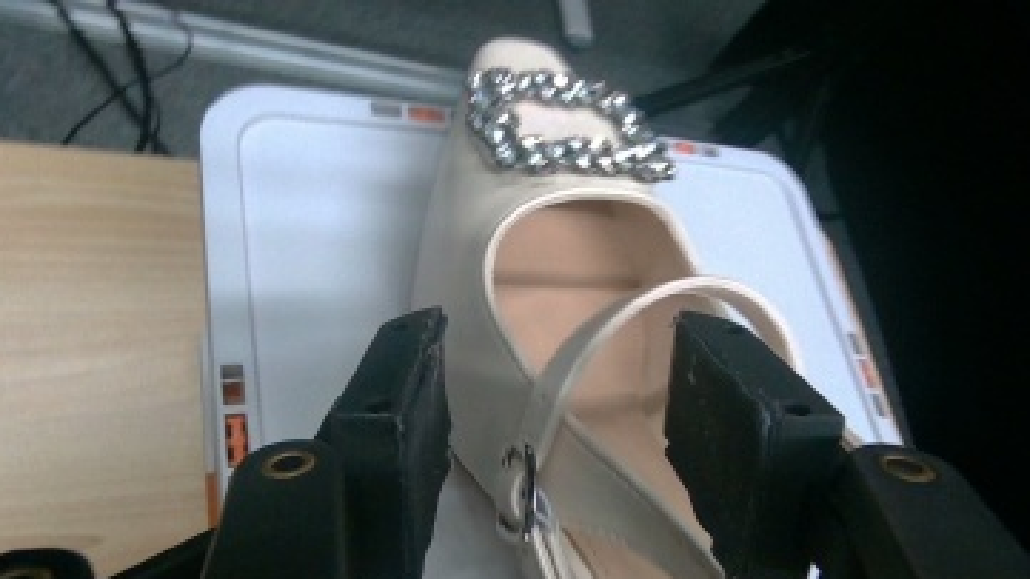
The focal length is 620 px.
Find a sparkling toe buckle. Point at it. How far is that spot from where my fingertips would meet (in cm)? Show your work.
Where the fingertips would meet: at (558, 378), depth ≈ 11.2 cm
Sparkling toe buckle: at (509, 141), depth ≈ 16.6 cm
Ahead = object depth − fingertip depth = 16.6 − 11.2 = 5.4 cm
Right of the fingertips ≈ -0.8 cm
Down from the fingertips ≈ -6.1 cm
Straight-line distance = √(ahead² + right² + down²) = √(5.4² + (-0.8)² + (-6.1)²) = 8.2 cm
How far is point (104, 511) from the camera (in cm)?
27.1
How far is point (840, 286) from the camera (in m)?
0.259
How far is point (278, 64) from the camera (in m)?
1.114
